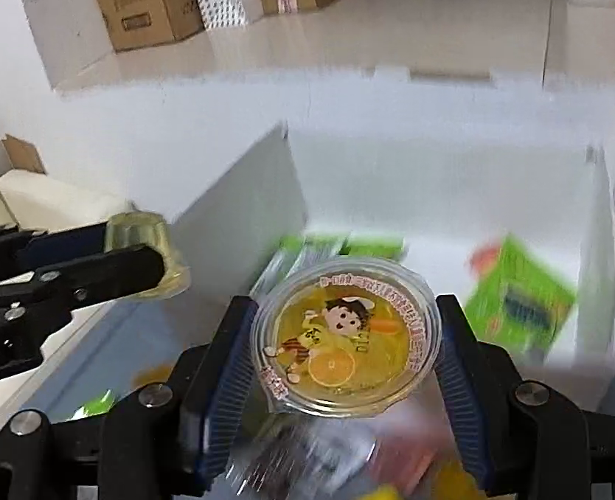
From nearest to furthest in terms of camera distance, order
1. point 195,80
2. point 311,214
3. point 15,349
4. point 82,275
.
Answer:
point 15,349 < point 82,275 < point 311,214 < point 195,80

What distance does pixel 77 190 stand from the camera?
946mm

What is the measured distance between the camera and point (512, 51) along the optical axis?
16.73 inches

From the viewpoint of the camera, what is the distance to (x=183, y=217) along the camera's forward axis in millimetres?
322

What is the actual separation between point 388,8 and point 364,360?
71.4cm

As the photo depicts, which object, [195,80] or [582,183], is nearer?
[582,183]

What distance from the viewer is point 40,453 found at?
6.2 centimetres

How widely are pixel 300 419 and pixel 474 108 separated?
332 mm

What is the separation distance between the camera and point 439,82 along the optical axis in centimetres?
41.8

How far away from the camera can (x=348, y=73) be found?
46.5 centimetres

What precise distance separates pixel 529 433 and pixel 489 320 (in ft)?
0.777

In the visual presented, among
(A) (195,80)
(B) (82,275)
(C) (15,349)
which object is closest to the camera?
(C) (15,349)

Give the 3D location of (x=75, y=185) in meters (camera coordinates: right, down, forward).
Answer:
(-0.572, -0.142, 1.005)

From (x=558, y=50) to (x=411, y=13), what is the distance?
0.289 m

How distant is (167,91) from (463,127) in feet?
1.421

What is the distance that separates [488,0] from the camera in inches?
24.61

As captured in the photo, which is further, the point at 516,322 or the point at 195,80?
the point at 195,80

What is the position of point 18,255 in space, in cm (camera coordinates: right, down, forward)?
(-13.3, 0.7, 17.9)

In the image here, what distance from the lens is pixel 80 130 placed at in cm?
83.4

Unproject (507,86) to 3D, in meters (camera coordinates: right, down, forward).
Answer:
(0.192, -0.153, 0.384)

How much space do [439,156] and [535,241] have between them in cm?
11.6

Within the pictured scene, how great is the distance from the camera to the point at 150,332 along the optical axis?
1.322 ft
